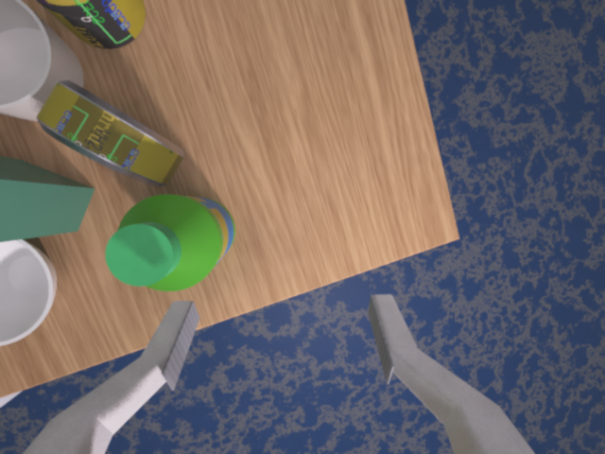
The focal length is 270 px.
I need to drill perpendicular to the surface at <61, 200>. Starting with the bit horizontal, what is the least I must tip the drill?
about 0°
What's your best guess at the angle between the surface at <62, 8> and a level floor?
about 90°
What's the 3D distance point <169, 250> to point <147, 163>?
about 0.086 m
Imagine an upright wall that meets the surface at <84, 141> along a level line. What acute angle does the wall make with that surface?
about 82°
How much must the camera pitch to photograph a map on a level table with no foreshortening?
about 9°
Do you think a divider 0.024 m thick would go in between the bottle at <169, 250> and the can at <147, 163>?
no
